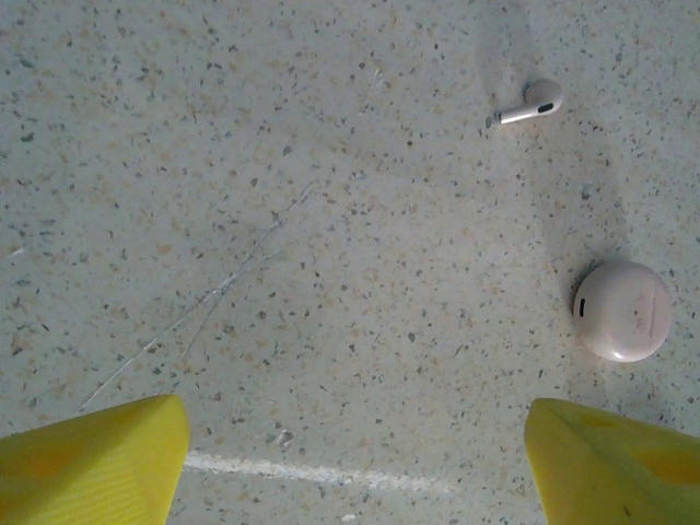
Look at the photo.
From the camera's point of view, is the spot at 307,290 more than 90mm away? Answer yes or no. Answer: Yes
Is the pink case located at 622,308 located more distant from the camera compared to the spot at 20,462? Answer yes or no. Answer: Yes
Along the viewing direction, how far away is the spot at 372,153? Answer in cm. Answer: Approx. 18.4cm
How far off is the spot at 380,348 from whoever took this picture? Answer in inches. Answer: Approx. 7.4in
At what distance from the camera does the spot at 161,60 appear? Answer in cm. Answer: Approx. 16.1cm
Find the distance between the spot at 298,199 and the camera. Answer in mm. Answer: Approx. 176mm
